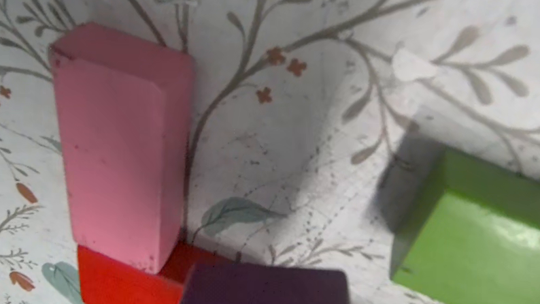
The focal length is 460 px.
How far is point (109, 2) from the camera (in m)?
0.107
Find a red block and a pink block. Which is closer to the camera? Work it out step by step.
Red block: at (135, 294), depth ~ 14.4 cm
Pink block: at (122, 82), depth ~ 9.9 cm
Compare the depths: 9.9 < 14.4
Closer: pink block
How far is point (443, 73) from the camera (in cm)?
9.4
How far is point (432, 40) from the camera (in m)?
0.091
